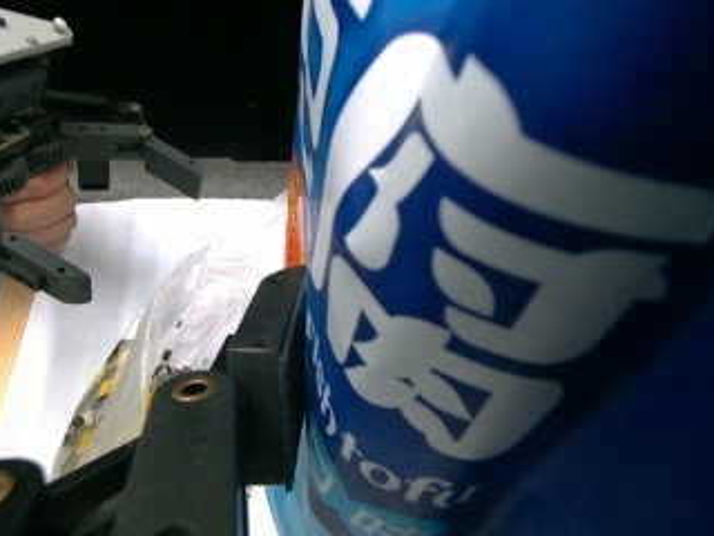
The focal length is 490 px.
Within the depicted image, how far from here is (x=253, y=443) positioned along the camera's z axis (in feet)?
0.253

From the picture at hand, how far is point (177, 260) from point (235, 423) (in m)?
0.315

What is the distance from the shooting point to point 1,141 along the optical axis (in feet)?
0.791

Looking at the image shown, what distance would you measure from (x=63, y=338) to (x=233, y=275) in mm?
134

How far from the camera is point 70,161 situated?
11.30 inches

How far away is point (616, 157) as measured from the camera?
3.8 centimetres

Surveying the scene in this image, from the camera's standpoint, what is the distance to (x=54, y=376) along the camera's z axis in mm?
288

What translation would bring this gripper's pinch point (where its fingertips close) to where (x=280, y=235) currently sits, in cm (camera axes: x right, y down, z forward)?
(-5.2, -2.5, 15.9)

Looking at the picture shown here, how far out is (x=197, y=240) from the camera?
37.1cm

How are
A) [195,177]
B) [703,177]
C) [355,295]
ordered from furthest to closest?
[195,177], [355,295], [703,177]

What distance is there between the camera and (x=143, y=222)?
374 millimetres

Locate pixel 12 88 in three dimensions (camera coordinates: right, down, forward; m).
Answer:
(-0.169, -0.088, 0.236)

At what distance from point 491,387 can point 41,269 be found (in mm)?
226

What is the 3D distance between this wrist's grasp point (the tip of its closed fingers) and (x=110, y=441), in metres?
0.142

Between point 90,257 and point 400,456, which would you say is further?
point 90,257

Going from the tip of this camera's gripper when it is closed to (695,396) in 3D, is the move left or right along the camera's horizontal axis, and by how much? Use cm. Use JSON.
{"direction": "right", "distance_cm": 2.4}

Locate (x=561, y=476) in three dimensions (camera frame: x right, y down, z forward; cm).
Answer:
(2.6, 2.6, 6.1)

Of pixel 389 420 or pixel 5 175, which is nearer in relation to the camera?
pixel 389 420

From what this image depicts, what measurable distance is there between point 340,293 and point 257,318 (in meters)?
0.030

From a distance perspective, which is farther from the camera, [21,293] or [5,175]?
[21,293]

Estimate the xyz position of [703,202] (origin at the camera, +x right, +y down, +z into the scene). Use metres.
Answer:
(0.027, -0.005, 0.038)

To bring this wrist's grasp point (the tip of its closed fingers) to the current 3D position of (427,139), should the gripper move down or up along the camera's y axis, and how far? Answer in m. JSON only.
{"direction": "up", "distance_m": 0.018}

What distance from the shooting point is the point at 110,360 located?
25.6cm

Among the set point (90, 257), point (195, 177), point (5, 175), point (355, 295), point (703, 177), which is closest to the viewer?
point (703, 177)

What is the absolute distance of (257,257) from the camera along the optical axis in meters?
0.262

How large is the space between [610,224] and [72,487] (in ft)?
0.235
